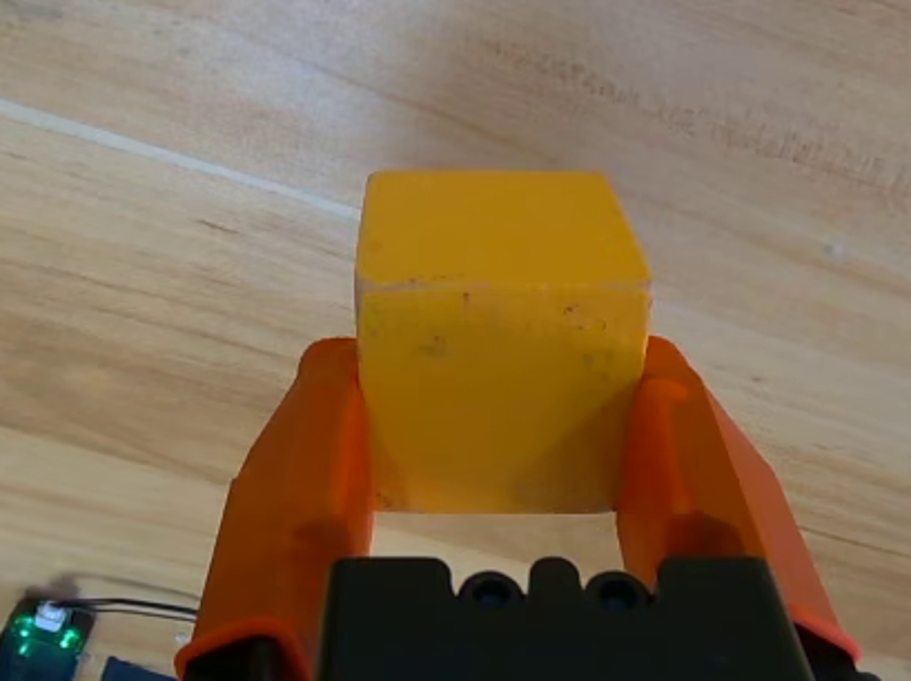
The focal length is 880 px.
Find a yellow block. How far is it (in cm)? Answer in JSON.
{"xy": [502, 279], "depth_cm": 12.1}
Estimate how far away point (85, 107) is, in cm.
19.3
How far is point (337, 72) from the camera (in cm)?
18.8
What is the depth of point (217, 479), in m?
0.24
